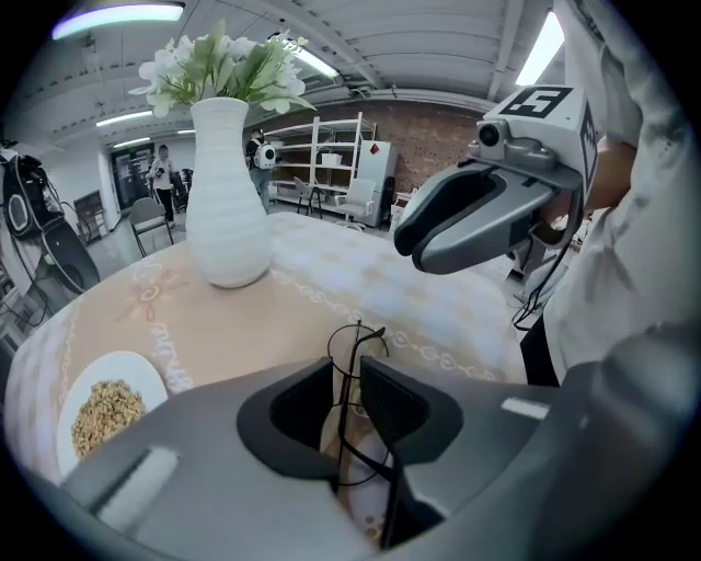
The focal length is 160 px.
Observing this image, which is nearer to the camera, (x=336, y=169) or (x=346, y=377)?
(x=346, y=377)

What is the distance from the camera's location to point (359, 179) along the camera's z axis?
2633mm

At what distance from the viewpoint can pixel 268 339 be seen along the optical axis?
137 mm

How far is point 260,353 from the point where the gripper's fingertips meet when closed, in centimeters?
8.3

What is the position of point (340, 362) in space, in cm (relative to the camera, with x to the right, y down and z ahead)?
(-0.4, 7.3, 13.0)

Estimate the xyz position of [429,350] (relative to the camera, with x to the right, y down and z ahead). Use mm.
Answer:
(85, 74, 146)

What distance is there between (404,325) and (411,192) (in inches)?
138.57

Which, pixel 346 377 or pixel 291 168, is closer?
pixel 346 377

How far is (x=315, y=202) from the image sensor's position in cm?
334.9

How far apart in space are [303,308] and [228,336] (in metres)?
0.08

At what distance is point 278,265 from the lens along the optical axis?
236mm

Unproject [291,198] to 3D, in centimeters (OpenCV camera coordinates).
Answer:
(-134.3, -194.9, 384.0)

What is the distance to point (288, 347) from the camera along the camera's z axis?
134 mm

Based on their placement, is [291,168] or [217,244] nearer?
[217,244]

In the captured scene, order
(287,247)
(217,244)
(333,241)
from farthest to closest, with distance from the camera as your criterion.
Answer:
(333,241) > (287,247) > (217,244)

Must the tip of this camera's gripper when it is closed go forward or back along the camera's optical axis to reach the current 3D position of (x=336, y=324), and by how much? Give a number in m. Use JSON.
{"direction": "forward", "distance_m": 0.053}

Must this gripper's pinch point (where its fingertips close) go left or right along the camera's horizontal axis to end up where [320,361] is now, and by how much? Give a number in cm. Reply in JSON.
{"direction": "left", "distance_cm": 2.4}

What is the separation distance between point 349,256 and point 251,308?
0.580ft

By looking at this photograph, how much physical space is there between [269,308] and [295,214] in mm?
386

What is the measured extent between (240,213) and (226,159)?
0.06 m

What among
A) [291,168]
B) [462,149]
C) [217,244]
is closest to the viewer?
[217,244]

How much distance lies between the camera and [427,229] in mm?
111

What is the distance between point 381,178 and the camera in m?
2.63

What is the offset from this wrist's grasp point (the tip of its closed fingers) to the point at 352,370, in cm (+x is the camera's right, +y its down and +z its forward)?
(-0.2, 2.5, 1.4)

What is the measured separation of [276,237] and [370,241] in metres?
0.20

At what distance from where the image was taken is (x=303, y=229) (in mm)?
369

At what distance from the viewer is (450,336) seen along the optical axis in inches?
6.33
